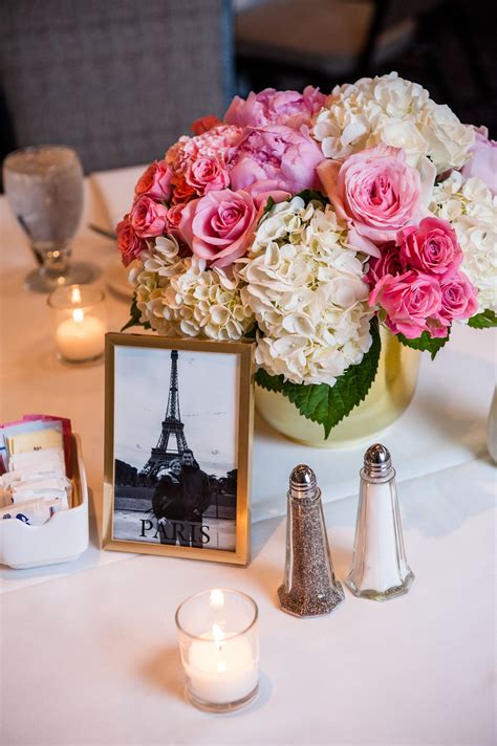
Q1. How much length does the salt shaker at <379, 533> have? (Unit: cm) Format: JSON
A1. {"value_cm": 10.6}

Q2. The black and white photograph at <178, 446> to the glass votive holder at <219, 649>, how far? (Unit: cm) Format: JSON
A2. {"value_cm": 17.0}

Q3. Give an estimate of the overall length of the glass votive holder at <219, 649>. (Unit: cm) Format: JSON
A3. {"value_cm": 7.8}

